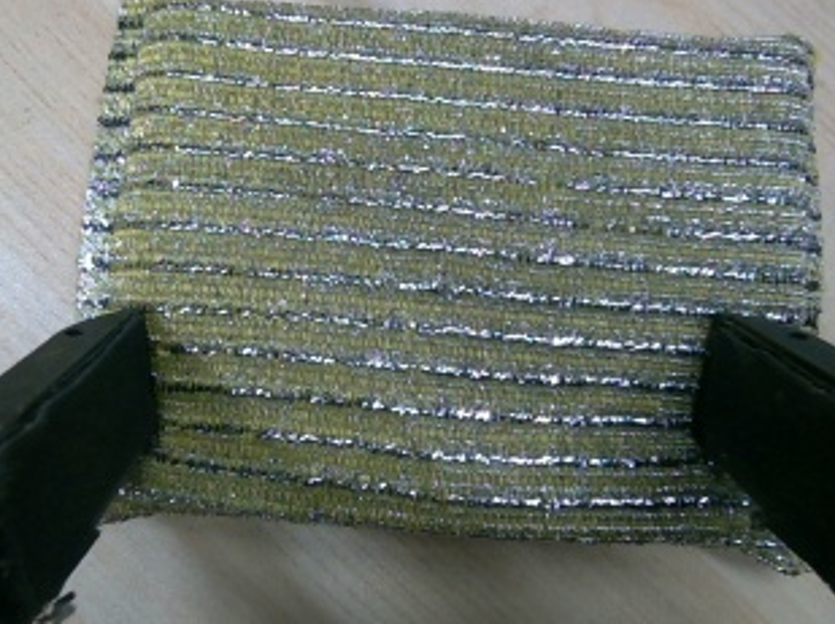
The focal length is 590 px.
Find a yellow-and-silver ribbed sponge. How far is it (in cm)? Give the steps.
Pixel: (439, 212)
Edge pixels: (86, 245), (818, 307)
Apparent size = √((818 − 86)² + (307 − 245)²) = 735 px
Actual size ≈ 10.9 cm
Depth = focal length × actual size ÷ apparent size = 590 × 10.9 ÷ 735 = 8.7 cm
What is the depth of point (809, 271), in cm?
8.6
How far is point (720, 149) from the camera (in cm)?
9.2
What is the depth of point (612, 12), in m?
0.116
